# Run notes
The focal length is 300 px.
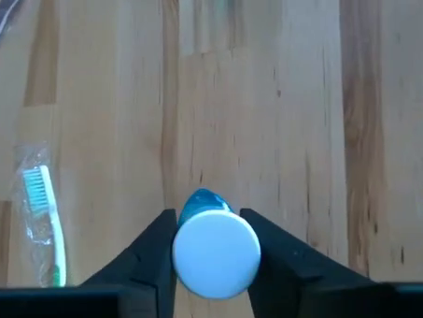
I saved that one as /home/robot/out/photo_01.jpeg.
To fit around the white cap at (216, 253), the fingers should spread 22 mm.
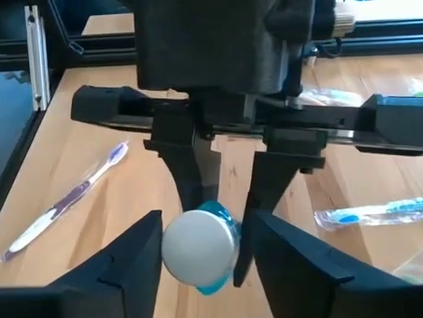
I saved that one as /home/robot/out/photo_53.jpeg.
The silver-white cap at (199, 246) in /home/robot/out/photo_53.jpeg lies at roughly 88 mm from the camera.
